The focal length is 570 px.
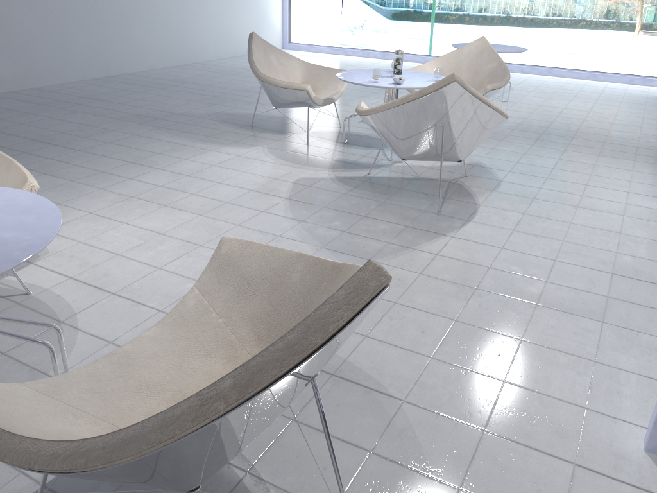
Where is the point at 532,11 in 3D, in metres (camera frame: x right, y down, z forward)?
(3.37, -3.89, 9.42)

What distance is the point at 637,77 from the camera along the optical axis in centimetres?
765

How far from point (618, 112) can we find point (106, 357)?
604cm

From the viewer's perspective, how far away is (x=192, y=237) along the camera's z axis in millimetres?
2797

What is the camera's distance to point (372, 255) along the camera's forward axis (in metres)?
2.68

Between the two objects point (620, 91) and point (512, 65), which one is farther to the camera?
point (512, 65)

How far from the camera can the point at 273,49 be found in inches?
187

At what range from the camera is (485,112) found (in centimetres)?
308

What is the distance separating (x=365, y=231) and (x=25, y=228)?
1.72 meters

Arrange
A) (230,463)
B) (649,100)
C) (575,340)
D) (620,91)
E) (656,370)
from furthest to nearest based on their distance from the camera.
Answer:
(620,91) > (649,100) > (575,340) > (656,370) > (230,463)

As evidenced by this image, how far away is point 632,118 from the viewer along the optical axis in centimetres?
570

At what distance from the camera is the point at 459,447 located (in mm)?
1593

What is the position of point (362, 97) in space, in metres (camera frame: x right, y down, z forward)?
(0.37, -1.62, 6.20)

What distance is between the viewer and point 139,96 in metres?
5.86

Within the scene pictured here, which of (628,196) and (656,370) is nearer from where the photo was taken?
(656,370)

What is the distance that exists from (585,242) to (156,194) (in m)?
2.37

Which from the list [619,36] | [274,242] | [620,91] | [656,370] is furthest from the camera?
[619,36]

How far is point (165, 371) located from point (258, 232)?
4.99ft

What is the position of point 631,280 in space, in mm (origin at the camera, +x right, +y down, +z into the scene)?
(1351, 153, 2535)

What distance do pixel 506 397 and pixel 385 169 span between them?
2.34 m

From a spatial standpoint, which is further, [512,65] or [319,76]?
[512,65]

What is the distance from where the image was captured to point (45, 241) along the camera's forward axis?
148 cm

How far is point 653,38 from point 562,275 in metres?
8.08
